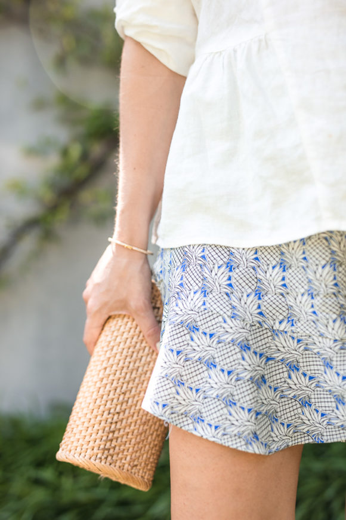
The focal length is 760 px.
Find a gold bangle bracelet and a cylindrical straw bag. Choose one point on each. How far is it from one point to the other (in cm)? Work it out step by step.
Gold bangle bracelet: at (130, 247), depth ~ 99.6 cm
Cylindrical straw bag: at (116, 407), depth ~ 98.8 cm
Offset across the image ~ 20.8 cm
Depth offset = 99.6 - 98.8 = 0.8 cm
Total distance = sqrt(offset across the image**2 + depth offset**2) = sqrt(20.8**2 + 0.8**2) = 20.8 cm
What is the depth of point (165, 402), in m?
0.827
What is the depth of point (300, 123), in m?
0.815
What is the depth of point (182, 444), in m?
0.850
